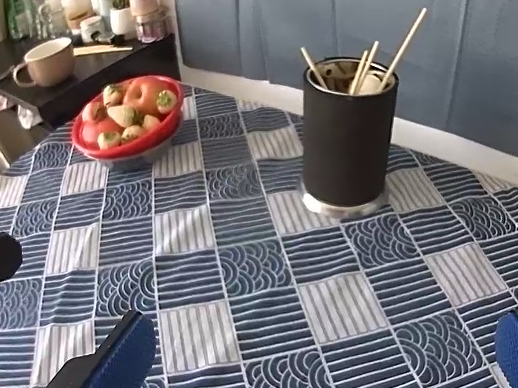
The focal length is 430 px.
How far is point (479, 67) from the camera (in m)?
0.557
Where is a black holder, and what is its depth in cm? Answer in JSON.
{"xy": [345, 130], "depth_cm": 44.9}
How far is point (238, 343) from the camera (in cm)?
38.1
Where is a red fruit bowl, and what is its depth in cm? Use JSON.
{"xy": [127, 151], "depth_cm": 52.0}
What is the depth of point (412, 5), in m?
0.554
